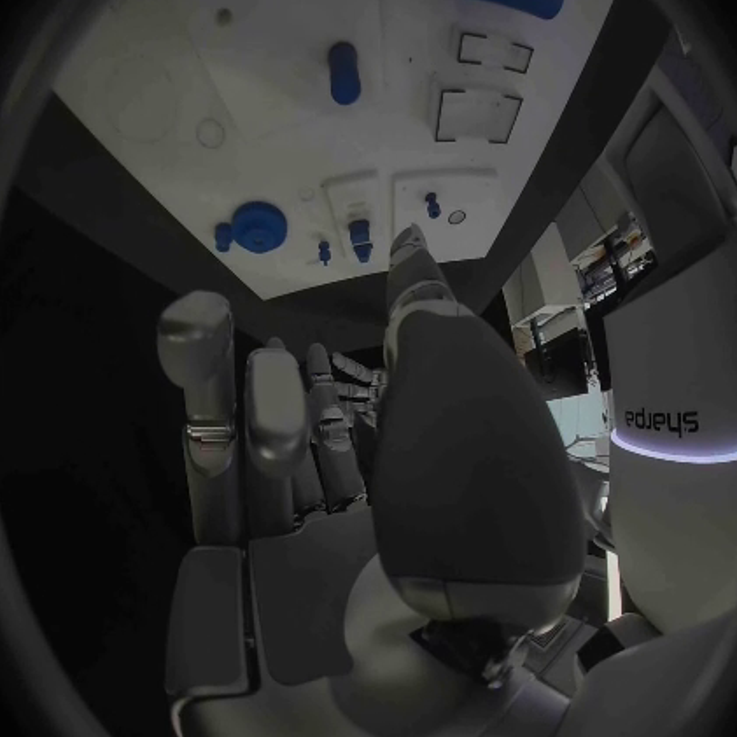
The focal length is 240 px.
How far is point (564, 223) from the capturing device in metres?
0.827

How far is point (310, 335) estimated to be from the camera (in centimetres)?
55.1

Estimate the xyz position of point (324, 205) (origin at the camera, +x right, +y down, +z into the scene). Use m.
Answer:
(-0.046, -0.137, 0.222)

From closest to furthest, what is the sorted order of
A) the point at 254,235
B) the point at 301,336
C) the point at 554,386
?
the point at 254,235 < the point at 301,336 < the point at 554,386

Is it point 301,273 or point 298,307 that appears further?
point 298,307

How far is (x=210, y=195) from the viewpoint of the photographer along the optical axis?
0.169 meters

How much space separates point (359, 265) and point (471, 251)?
0.175 meters

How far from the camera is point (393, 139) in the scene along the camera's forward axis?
0.536 feet

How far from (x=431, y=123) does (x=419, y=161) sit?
42 millimetres

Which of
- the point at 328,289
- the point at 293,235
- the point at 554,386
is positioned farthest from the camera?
the point at 554,386

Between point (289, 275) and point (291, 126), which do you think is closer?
point (291, 126)

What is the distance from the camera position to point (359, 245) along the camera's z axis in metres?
0.277

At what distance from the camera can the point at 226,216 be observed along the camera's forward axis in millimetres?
197

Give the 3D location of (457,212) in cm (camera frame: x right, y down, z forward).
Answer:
(10.5, -14.8, 24.4)

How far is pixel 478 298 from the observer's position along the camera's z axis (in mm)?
512

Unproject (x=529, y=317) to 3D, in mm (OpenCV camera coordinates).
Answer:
(1067, -272, 1335)

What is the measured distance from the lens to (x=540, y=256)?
45.94 inches

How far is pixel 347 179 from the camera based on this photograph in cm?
19.5

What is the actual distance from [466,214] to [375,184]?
0.401ft

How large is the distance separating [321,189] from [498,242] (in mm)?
273

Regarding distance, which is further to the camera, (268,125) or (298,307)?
(298,307)

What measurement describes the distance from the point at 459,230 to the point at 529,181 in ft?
0.345

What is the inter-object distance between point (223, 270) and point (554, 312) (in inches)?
73.04
